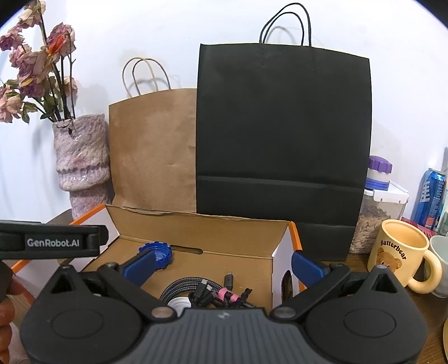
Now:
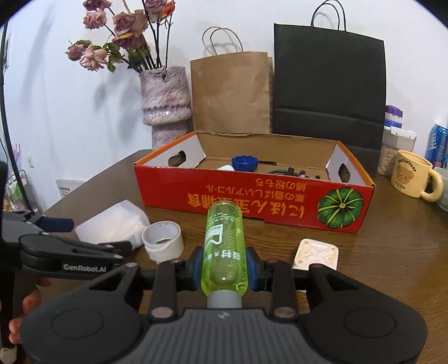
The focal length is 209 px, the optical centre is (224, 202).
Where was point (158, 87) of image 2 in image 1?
[65, 144]
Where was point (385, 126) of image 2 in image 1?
[366, 191]
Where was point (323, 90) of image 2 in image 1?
[269, 143]
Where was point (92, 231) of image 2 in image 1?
out of view
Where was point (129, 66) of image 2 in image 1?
[42, 116]
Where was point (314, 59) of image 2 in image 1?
[257, 95]
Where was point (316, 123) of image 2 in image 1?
[258, 195]
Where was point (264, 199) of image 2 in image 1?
hidden
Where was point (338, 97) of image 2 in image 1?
[293, 153]
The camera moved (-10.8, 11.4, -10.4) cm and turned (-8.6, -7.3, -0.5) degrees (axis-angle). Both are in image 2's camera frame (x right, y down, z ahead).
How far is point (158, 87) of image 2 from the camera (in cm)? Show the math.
Same point in image 1: (65, 144)
Lens distortion: too large to triangulate
Depth ≈ 42.6 cm
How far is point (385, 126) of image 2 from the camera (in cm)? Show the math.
Same point in image 1: (366, 191)
Lens distortion: too large to triangulate
Depth ≈ 33.7 cm
